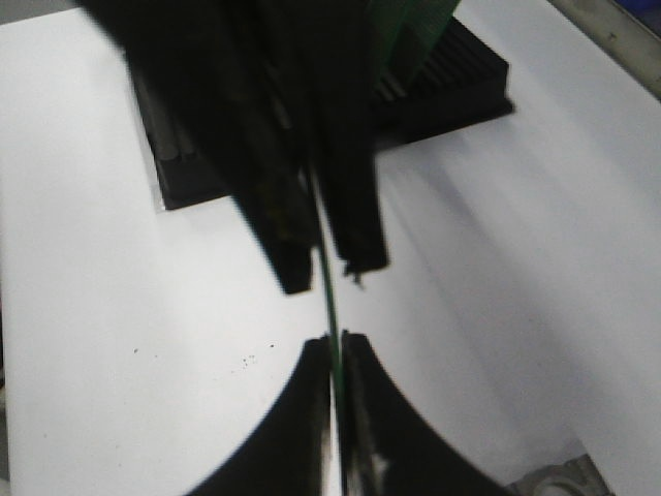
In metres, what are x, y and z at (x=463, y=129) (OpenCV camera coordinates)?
(0.101, -0.079, 0.381)

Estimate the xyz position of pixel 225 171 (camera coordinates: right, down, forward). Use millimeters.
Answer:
(-14, -9, 71)

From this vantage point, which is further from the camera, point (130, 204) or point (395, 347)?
point (130, 204)

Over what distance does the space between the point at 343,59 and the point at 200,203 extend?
290 millimetres

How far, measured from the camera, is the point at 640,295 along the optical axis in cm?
30.6

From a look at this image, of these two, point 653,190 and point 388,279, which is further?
point 653,190

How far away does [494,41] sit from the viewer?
438 millimetres

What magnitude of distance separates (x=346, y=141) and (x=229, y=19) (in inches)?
0.82

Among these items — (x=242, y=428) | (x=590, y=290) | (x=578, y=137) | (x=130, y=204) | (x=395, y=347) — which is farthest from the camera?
(x=578, y=137)

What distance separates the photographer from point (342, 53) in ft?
0.209

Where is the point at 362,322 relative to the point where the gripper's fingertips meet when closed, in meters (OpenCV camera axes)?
(0.017, 0.018, 0.179)

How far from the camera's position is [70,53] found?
1.394 feet

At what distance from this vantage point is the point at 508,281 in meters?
0.311

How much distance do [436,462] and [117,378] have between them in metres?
0.248

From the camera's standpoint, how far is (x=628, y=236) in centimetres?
33.0

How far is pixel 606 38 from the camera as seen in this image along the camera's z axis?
0.427 meters

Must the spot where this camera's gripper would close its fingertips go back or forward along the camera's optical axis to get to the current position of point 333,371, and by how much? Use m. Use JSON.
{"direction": "back", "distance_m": 0.019}

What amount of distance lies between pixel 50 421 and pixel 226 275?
0.117 metres

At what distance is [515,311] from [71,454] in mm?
250

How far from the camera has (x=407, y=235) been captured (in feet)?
1.080

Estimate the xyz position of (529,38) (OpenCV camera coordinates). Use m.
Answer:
(0.173, -0.169, 0.440)

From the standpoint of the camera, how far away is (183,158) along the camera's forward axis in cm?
31.8

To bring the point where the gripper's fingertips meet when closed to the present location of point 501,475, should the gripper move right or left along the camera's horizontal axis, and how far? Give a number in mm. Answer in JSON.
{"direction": "right", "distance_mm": 82}

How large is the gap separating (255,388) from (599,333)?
0.197 metres

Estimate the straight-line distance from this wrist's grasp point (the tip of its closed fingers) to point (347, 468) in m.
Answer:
0.021

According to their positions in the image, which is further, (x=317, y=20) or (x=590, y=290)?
(x=590, y=290)

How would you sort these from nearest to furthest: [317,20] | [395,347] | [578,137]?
1. [317,20]
2. [395,347]
3. [578,137]
